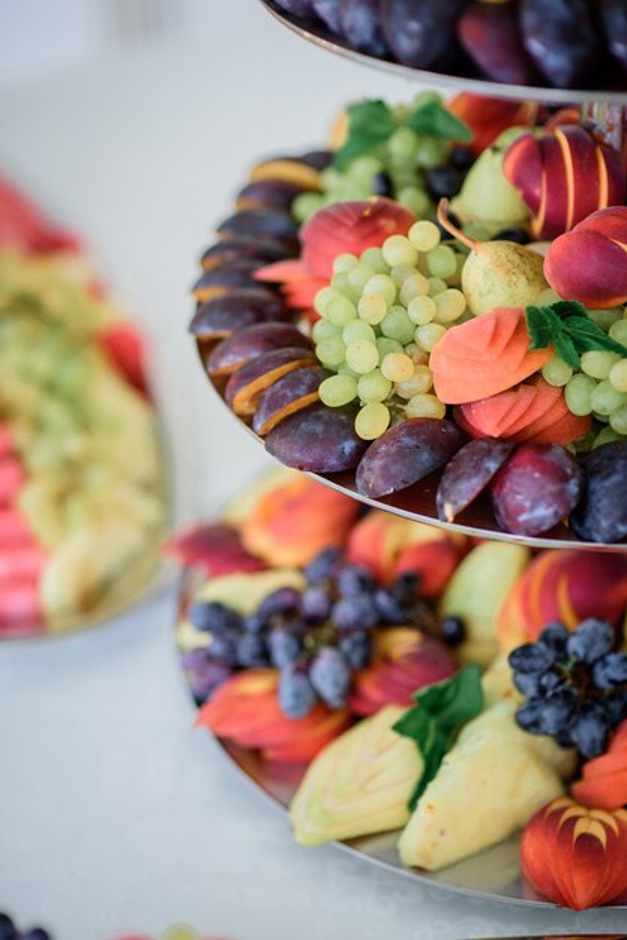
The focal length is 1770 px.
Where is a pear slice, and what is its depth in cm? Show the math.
Position in the image: (479, 792)
Edges: (413, 865), (530, 735)
Size in the image = √((530 - 413)² + (865 - 735)²) = 175 px
Real size ≈ 8.0 cm
Distance from the camera = focal length × real size / size in the image = 1770 × 8.0 / 175 = 80.9 cm
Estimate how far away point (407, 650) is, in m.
0.872
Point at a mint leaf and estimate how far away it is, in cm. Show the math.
Position in the image: (440, 720)
Edges: (410, 808), (468, 665)
Size in the image = √((468 - 410)² + (808 - 665)²) = 154 px
Real size ≈ 7.2 cm
Distance from the camera = focal length × real size / size in the image = 1770 × 7.2 / 154 = 82.8 cm
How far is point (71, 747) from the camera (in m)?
0.918
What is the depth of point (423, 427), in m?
0.730
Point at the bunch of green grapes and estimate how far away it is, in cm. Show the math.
Position in the image: (389, 326)
Edges: (357, 433), (422, 221)
Size in the image = √((422 - 357)² + (433 - 221)²) = 222 px
Real size ≈ 9.5 cm
Distance from the camera = focal length × real size / size in the image = 1770 × 9.5 / 222 = 75.7 cm
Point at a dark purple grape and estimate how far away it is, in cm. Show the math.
Position in the image: (296, 691)
Edges: (290, 664), (300, 717)
Size in the image = √((300 - 290)² + (717 - 664)²) = 54 px
Real size ≈ 2.6 cm
Distance from the camera = focal length × real size / size in the image = 1770 × 2.6 / 54 = 85.2 cm
